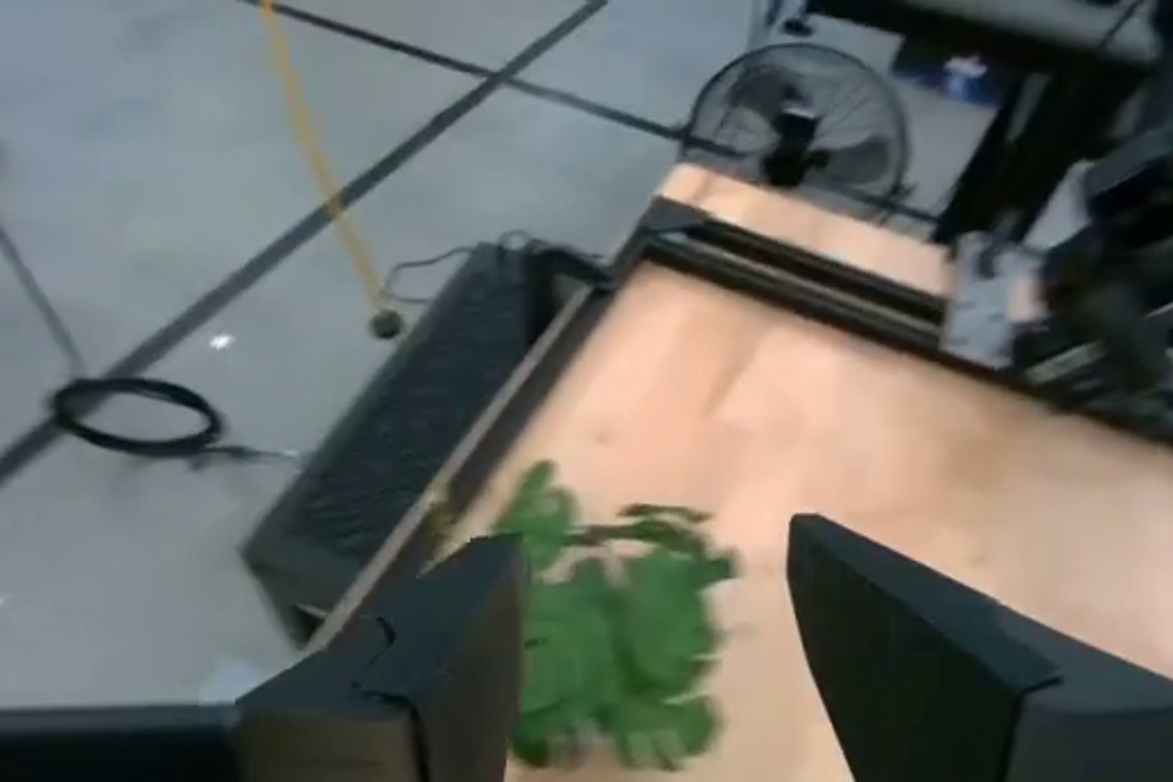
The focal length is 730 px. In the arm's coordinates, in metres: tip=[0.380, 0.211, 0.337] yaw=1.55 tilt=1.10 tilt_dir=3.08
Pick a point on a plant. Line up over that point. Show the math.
Plant: pixel (613, 633)
Where the gripper would land: below the image
Gap right in the image ≈ 0.016 m
Gap up in the image ≈ 0.085 m
Image right, in the arm's axes = (cos(yaw), sin(yaw)) = (cos(1.55), sin(1.55)) = (0.021, 1.000)
Image up, in the arm's axes = (-sin(yaw), cos(yaw)) = (-1.000, 0.021)
Move = gap right · image right + gap up · image up = 0.016 · (0.021, 1.000) + 0.085 · (-1.000, 0.021) = (-0.085, 0.018) m
Goal = tip + move = (0.380, 0.211) + (-0.085, 0.018) = (0.295, 0.229) m
Length of the move = √((-0.085)² + 0.018²) = 0.087 m
Lined up already (within 0.02 m)? 0.087 ≥ 0.02, so no
